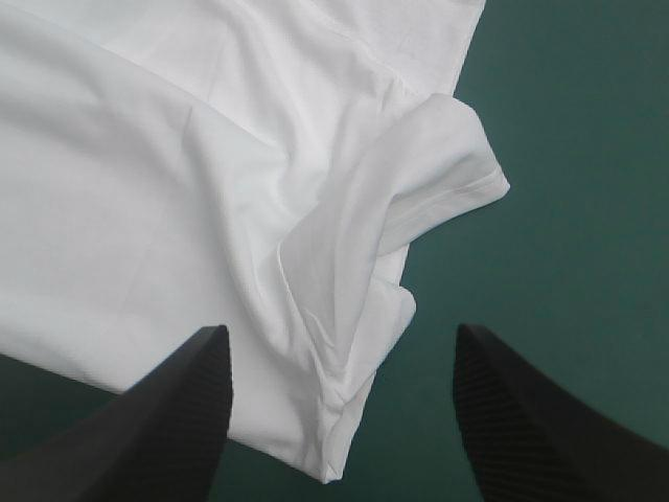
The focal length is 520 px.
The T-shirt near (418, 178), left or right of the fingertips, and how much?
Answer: Right 4.6cm
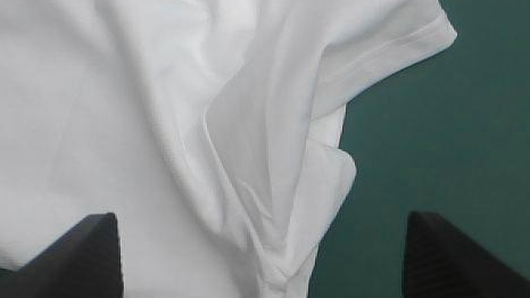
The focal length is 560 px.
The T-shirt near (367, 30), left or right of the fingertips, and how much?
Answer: Right 6.0cm
